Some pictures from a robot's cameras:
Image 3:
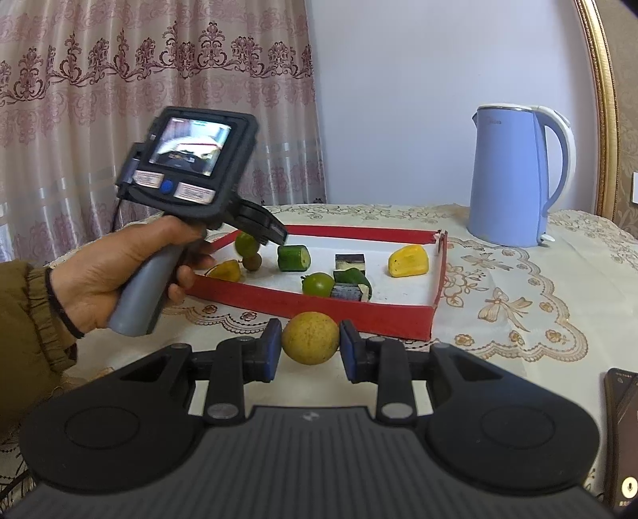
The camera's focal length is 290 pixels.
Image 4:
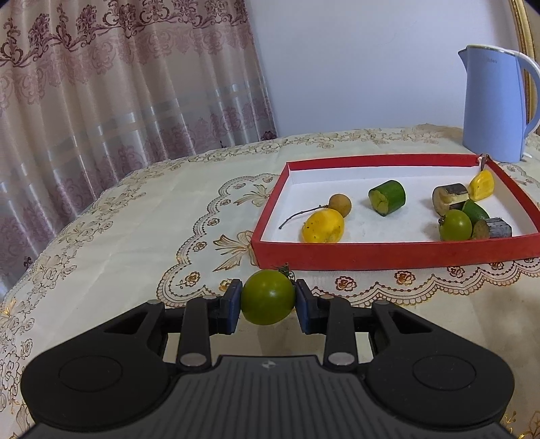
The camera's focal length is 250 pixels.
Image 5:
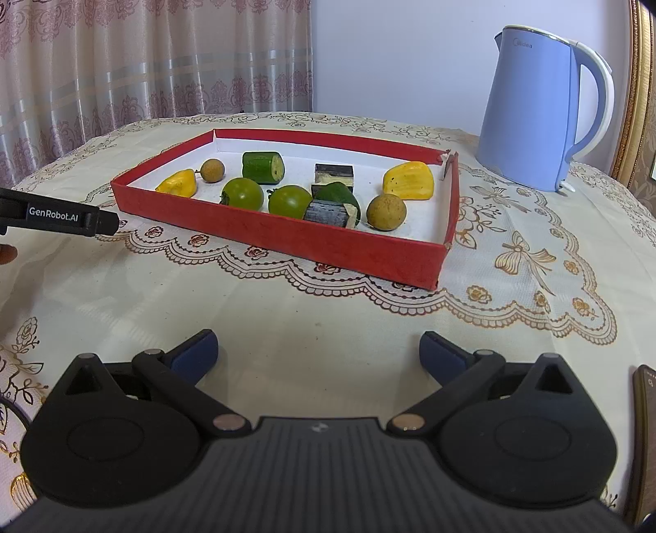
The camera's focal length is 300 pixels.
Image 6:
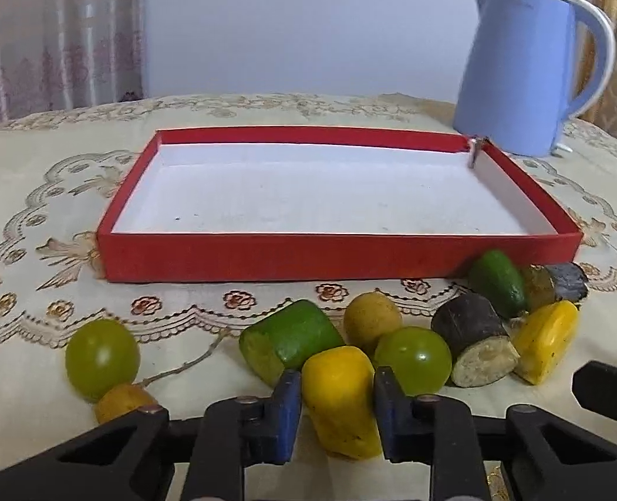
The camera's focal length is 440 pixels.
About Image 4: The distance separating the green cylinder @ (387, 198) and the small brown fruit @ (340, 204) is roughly 2.1 in.
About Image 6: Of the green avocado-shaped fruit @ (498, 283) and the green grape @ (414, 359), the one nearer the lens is the green grape.
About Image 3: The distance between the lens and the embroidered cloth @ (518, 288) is 11.2 in.
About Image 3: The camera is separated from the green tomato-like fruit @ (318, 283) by 11.6 in.
